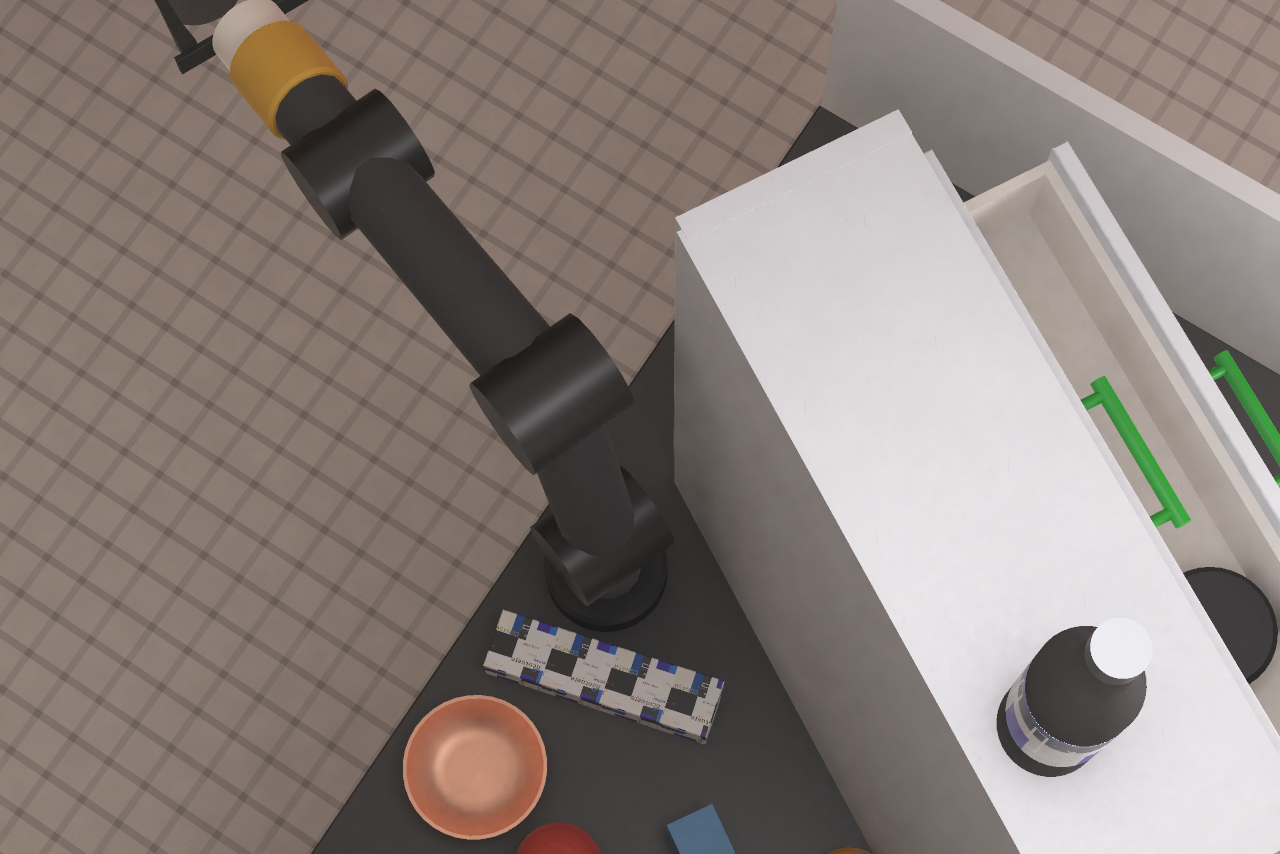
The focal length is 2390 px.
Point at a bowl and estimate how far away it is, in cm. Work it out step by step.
Position in the image: (474, 767)
Endpoints: (403, 767), (546, 767)
Size in the image = 546 - 403 = 143 px
True size: about 11.7 cm
Distance = focal length * true size / size in the image = 2390 * 11.7 / 143 = 195.5 cm
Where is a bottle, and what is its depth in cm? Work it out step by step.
Position in the image: (1075, 696)
Endpoints: (1037, 654), (1118, 734)
Size in the image = sqrt((1118 - 1037)^2 + (734 - 654)^2) = 114 px
True size: about 5.8 cm
Distance = focal length * true size / size in the image = 2390 * 5.8 / 114 = 121.6 cm
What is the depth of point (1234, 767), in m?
1.37
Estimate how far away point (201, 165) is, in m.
2.88
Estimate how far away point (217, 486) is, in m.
2.77
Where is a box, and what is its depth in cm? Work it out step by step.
Position in the image: (604, 677)
Endpoints: (492, 640), (715, 713)
Size in the image = sqrt((715 - 492)^2 + (713 - 640)^2) = 235 px
True size: about 19.2 cm
Distance = focal length * true size / size in the image = 2390 * 19.2 / 235 = 195.3 cm
